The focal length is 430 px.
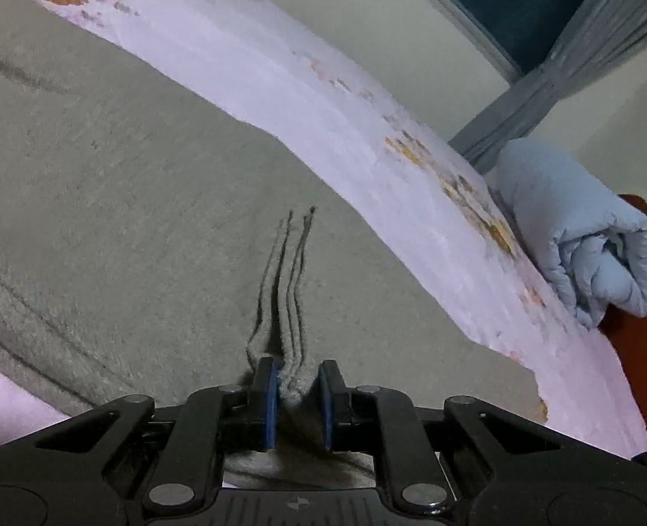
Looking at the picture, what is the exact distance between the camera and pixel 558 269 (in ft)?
3.303

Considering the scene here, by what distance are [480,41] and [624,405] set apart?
4.925 ft

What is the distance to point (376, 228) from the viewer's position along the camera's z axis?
1.280 ft

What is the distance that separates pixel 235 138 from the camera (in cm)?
27.0

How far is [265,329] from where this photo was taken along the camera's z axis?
17.4 centimetres

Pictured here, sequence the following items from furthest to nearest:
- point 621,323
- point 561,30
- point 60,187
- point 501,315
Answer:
1. point 561,30
2. point 621,323
3. point 501,315
4. point 60,187

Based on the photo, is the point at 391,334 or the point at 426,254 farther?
the point at 426,254

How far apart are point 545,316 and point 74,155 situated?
0.786m

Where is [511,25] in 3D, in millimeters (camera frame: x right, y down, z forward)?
(840, -1046, 1576)

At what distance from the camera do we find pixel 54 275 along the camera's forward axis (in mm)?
121

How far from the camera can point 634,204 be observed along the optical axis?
4.313 feet

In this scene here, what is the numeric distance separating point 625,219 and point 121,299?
1125 mm

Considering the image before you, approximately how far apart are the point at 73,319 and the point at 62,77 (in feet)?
0.471

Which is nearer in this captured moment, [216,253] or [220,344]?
[220,344]

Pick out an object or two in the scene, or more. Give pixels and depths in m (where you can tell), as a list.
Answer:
- pants (79, 168): 0.158 m
- bed (235, 41)
- grey curtain (605, 23): 1.384 m
- rolled pale blue blanket (582, 237): 0.949 m

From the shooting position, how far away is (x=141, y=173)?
184mm

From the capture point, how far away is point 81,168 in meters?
0.158

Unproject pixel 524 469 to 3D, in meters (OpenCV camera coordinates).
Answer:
(0.036, 0.036, 0.065)
